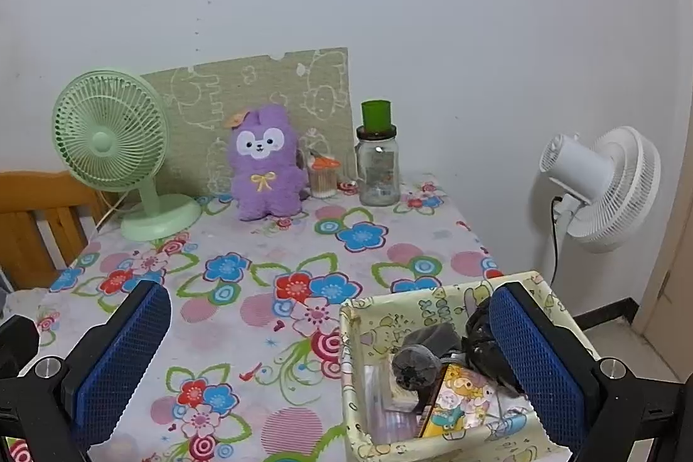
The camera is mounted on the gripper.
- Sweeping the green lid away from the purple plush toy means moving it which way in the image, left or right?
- right
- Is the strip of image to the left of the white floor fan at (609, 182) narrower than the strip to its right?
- no
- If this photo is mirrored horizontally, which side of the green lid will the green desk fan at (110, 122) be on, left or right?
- right
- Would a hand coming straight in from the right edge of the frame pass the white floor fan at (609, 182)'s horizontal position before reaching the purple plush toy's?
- yes
